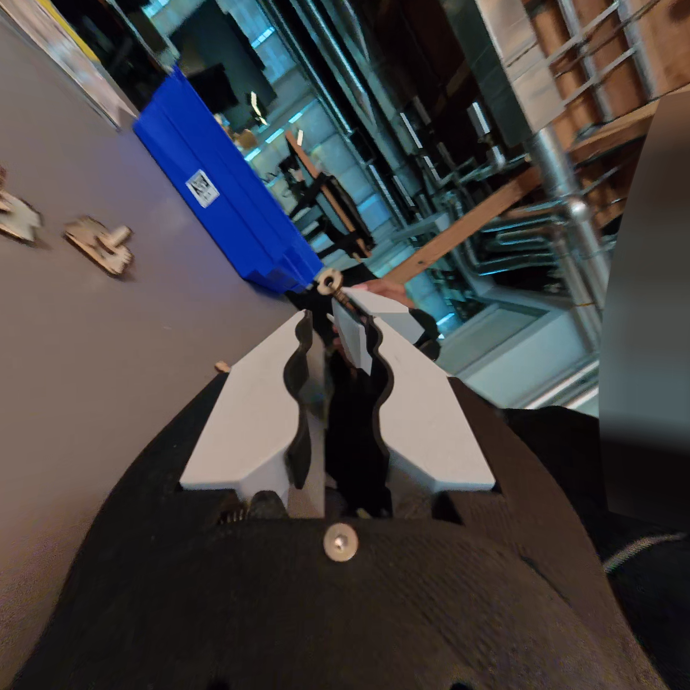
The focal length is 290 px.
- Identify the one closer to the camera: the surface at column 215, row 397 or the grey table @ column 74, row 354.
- It's the surface at column 215, row 397.
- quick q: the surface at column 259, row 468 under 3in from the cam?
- yes
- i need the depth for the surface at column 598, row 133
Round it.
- Close to 92in.
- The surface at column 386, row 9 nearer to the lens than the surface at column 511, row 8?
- no
